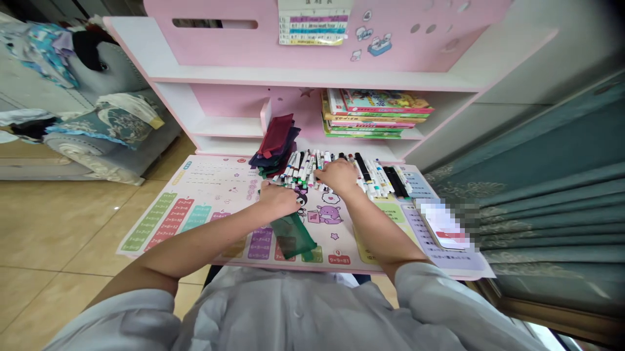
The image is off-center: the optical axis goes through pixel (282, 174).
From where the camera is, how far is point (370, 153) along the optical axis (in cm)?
57.0

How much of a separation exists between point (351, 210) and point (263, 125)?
38.4cm

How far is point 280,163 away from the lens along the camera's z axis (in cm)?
45.4

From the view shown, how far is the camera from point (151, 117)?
951mm

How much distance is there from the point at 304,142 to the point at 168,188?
523mm

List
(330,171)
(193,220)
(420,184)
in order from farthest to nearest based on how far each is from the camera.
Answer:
(420,184) → (193,220) → (330,171)

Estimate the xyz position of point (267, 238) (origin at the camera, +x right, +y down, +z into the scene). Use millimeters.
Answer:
(-36, 201, 359)

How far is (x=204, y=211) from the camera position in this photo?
0.399 metres

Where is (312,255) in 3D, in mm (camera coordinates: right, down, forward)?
(68, 239, 339)

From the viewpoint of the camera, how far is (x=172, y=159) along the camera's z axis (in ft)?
3.894

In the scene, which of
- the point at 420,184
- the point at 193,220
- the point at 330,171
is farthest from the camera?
the point at 420,184

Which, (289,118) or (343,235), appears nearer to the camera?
(343,235)

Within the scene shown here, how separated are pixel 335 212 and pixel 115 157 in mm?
1176

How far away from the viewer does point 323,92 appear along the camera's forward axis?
0.463 metres

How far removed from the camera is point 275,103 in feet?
1.730

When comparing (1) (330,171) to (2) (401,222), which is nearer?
(1) (330,171)

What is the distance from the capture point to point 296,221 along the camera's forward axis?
1.286 ft

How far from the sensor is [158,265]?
0.212m

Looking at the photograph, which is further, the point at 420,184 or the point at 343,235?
the point at 420,184

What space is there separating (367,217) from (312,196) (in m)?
0.171

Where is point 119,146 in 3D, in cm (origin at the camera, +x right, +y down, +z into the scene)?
(-89.2, -20.9, 82.6)

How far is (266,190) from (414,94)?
52.8cm

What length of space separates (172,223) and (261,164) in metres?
0.298
